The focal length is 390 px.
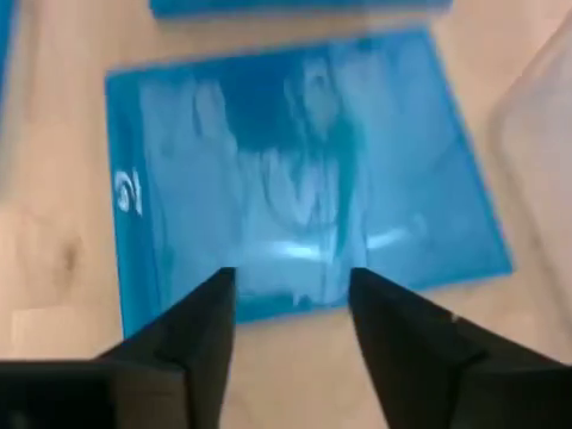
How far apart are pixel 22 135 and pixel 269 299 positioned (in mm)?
154

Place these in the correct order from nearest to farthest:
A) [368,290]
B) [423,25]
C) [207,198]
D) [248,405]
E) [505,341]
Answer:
[505,341], [368,290], [248,405], [207,198], [423,25]

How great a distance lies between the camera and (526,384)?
0.161 feet

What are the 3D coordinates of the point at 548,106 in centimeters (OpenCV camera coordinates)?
(13.7, -5.6, 21.2)

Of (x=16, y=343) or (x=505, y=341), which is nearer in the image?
(x=505, y=341)

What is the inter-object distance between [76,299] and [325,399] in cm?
11.6

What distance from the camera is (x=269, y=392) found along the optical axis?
0.159 metres

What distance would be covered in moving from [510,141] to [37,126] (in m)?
0.244

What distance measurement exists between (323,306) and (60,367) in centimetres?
14.5

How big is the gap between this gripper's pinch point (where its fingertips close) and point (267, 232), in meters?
0.072

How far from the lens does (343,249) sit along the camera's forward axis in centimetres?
17.9

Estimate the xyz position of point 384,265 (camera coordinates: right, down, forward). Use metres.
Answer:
(0.044, 0.023, 0.178)

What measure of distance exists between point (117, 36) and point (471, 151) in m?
0.202

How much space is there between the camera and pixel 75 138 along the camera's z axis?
0.192m

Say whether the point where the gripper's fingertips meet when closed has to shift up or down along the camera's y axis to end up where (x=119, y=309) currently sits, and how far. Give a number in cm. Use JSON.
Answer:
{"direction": "down", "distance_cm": 2.3}

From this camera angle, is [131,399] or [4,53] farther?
[4,53]

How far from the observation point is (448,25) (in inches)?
8.94

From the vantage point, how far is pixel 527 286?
0.180m

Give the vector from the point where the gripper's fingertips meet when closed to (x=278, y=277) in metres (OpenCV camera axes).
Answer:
(-0.006, 0.009, 0.064)

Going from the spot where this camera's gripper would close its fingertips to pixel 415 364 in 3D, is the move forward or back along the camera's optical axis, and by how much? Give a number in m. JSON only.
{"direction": "back", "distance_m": 0.035}

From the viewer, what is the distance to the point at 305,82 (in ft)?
0.682

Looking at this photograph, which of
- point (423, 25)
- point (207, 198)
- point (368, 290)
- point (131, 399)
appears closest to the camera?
point (131, 399)

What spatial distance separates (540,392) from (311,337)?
0.126 metres

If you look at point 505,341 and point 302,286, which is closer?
point 505,341

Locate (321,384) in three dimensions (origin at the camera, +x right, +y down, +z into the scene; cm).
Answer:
(1.4, 7.0, 16.2)

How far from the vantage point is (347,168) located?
0.192 meters

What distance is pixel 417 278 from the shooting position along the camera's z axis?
0.582 ft
